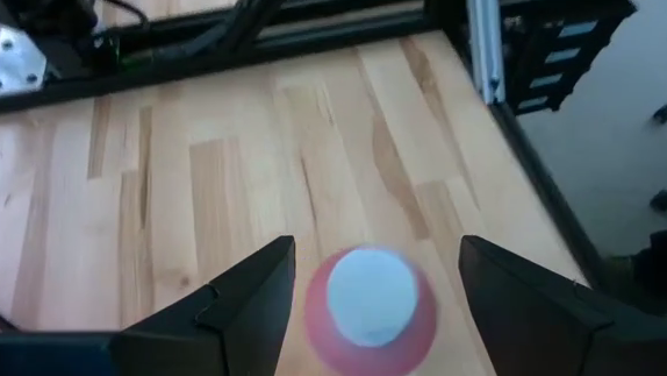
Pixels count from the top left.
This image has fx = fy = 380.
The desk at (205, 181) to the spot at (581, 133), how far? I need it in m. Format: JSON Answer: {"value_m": 1.422}
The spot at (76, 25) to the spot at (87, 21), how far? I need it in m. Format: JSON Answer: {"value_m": 0.011}
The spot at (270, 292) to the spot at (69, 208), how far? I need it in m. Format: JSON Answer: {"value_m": 0.307}
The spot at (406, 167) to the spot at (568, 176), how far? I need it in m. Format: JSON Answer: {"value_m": 1.175}
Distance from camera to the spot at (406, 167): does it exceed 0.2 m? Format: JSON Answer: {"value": true}
